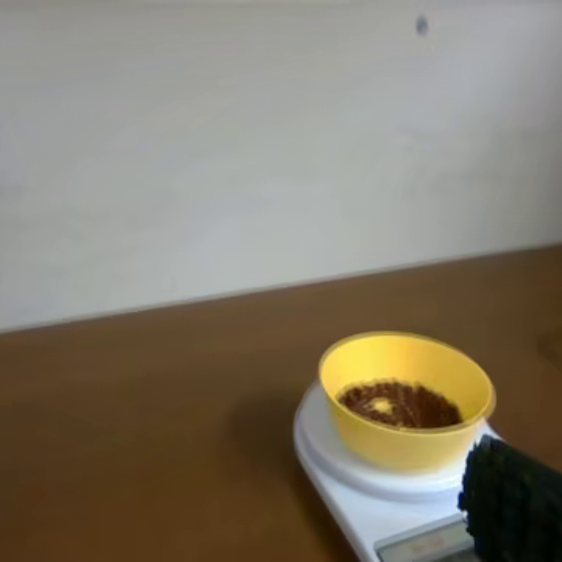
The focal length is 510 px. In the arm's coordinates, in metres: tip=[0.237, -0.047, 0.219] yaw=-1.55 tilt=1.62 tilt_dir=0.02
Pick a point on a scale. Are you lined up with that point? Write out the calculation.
Scale: pixel (395, 509)
Going straight down, the gripper lands: below the picture
Gap right in the picture ≈ 0.097 m
Gap up in the picture ≈ 0.172 m
Picture right, in the arm's axes = (cos(yaw), sin(yaw)) = (cos(-1.55), sin(-1.55)) = (0.021, -1.000)
Picture up, in the arm's axes = (-sin(yaw), cos(yaw)) = (1.000, 0.021)
Move = gap right × picture right + gap up × picture up = 0.097 × (0.021, -1.000) + 0.172 × (1.000, 0.021) = (0.174, -0.093) m
New position = tip + move = (0.237, -0.047) + (0.174, -0.093) = (0.411, -0.140) m
Distance to move = √(0.174² + (-0.093)²) = 0.197 m
Lined up (within 0.02 m)? 0.197 ≥ 0.02, so no
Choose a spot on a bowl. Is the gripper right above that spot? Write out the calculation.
Bowl: pixel (378, 356)
Going straight down, the gripper lands: below the picture
Gap right in the picture ≈ 0.110 m
Gap up in the picture ≈ 0.285 m
Picture right, in the arm's axes = (cos(yaw), sin(yaw)) = (cos(-1.55), sin(-1.55)) = (0.021, -1.000)
Picture up, in the arm's axes = (-sin(yaw), cos(yaw)) = (1.000, 0.021)
Move = gap right × picture right + gap up × picture up = 0.110 × (0.021, -1.000) + 0.285 × (1.000, 0.021) = (0.287, -0.104) m
New position = tip + move = (0.237, -0.047) + (0.287, -0.104) = (0.524, -0.151) m
Distance to move = √(0.287² + (-0.104)²) = 0.305 m
Lined up (within 0.02 m)? 0.305 ≥ 0.02, so no
